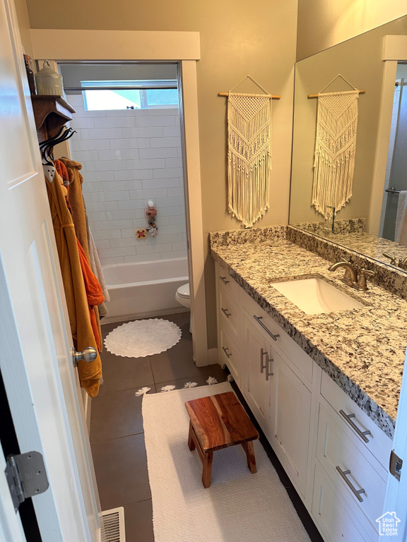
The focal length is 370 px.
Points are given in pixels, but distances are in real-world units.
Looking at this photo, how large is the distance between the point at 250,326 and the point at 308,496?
2.69 ft

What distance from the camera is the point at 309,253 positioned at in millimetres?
2395

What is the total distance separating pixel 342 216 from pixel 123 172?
102 inches

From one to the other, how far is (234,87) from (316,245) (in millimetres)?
1129

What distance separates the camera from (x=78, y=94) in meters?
3.76

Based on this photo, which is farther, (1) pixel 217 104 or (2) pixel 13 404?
(1) pixel 217 104

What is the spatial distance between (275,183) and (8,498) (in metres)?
2.40

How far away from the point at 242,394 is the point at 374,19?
2111 mm

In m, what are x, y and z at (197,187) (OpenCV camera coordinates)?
(-0.04, -0.55, 2.45)

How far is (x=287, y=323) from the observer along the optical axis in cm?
148

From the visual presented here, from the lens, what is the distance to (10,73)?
2.43ft

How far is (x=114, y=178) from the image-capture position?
4.02 m

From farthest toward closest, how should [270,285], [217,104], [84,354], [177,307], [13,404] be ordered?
1. [177,307]
2. [217,104]
3. [270,285]
4. [84,354]
5. [13,404]

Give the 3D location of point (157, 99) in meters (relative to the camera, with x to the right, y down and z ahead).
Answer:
(-0.50, -1.84, 4.00)

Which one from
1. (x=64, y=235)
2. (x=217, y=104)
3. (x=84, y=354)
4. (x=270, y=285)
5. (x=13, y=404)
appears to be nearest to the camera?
(x=13, y=404)

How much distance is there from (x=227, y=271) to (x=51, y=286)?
145 centimetres

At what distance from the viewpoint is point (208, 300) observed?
9.02 ft

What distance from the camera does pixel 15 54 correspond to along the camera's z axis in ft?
2.72

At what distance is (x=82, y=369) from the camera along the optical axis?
1.49 meters

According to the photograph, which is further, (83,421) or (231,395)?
(231,395)

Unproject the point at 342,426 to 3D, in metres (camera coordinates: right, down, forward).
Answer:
(0.45, 0.50, 1.20)

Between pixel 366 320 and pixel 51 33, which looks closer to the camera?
pixel 366 320

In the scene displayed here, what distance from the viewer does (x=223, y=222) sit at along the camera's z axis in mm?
2586
